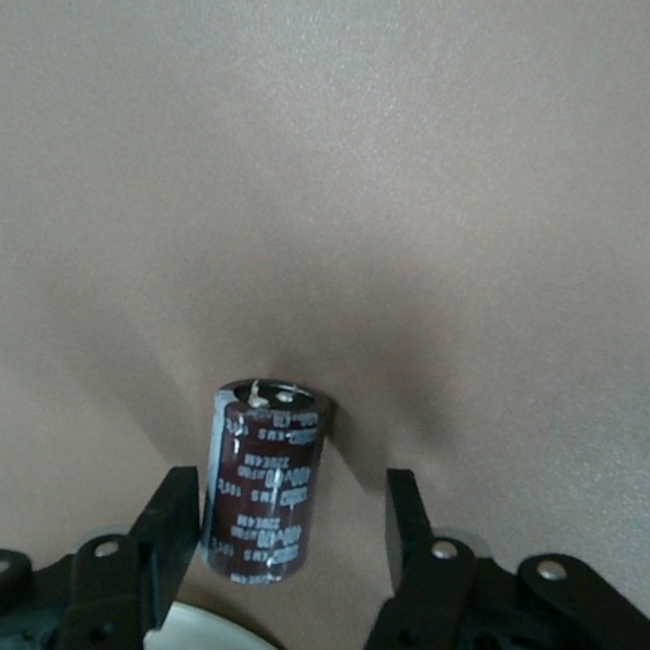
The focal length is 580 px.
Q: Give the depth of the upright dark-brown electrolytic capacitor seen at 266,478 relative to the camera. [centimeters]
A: 13.8
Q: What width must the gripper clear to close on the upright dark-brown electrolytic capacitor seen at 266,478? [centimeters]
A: 2.7
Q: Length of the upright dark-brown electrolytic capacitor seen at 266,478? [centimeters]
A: 5.1
